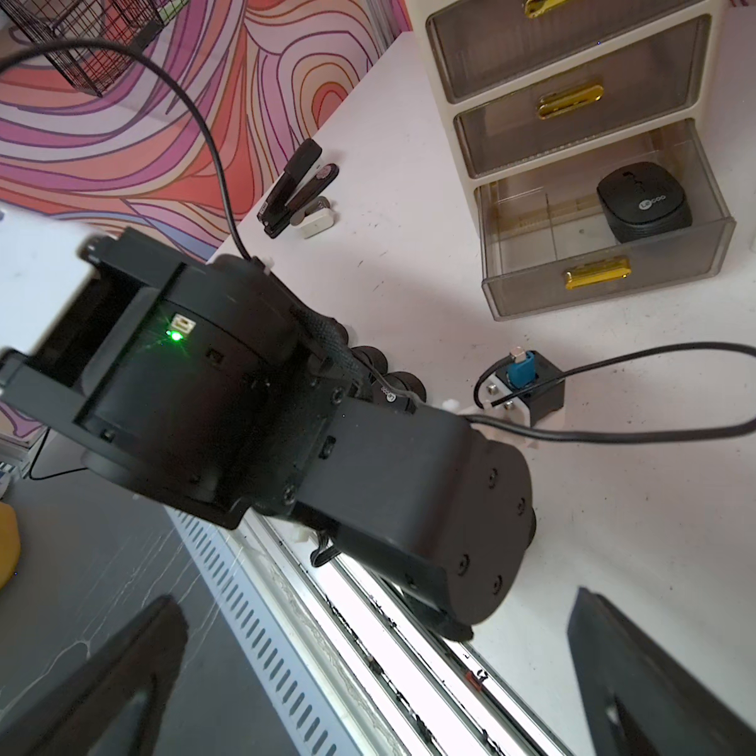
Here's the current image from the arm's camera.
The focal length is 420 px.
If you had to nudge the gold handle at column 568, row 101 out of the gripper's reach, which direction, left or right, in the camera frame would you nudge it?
Right.

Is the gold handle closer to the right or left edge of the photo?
Right.

